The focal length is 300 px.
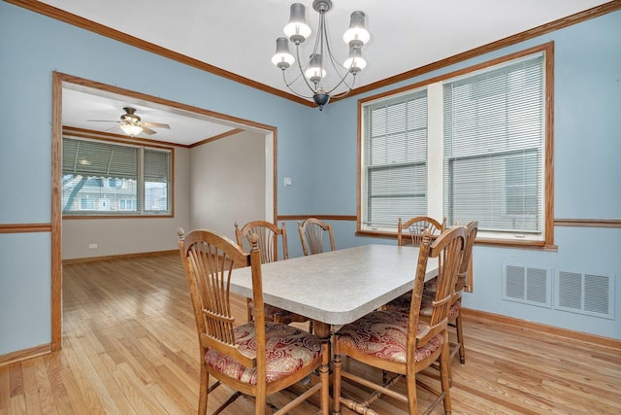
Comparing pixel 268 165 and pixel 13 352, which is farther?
pixel 268 165

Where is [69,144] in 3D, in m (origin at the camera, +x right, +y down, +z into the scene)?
(-4.64, -1.21, 5.70)

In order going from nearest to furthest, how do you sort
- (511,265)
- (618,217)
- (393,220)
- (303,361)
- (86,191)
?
(303,361)
(618,217)
(511,265)
(393,220)
(86,191)

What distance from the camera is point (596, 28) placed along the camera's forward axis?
235cm

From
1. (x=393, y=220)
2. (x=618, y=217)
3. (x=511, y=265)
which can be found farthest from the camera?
(x=393, y=220)

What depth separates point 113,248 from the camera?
6.08 m

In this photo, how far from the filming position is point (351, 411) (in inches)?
63.1

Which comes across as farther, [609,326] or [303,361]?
[609,326]

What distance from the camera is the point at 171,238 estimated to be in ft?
22.6

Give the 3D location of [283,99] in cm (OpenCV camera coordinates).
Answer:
(-37, -147, 405)

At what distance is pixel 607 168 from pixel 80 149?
7.72 meters

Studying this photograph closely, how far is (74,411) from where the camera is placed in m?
1.62

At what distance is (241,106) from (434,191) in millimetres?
2446

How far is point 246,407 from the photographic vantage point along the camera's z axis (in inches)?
65.1

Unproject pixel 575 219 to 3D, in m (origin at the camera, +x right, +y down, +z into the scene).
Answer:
(2.17, 0.10, 2.42)

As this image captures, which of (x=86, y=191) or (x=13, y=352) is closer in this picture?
(x=13, y=352)

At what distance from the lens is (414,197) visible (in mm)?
3424

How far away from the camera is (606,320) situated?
2.29m

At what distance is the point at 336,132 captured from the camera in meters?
4.13

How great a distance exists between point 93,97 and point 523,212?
5.36m

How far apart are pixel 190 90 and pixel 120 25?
76 cm

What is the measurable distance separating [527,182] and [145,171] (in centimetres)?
692

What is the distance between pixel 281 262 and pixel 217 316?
811mm
